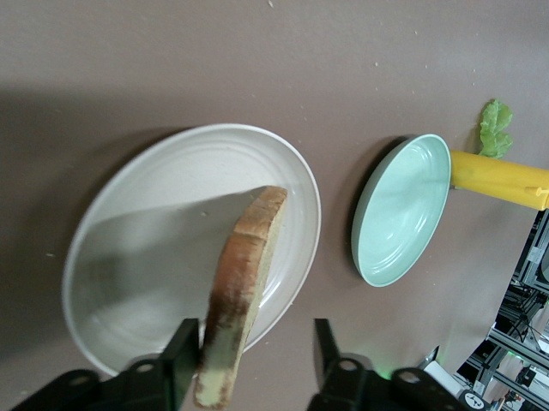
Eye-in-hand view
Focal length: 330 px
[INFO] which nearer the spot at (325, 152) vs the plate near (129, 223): The plate near (129, 223)
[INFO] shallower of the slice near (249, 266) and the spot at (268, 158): The slice near (249, 266)
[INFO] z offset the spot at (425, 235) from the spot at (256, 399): 112 mm
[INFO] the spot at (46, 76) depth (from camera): 165 mm
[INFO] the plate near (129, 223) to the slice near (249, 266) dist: 98 mm
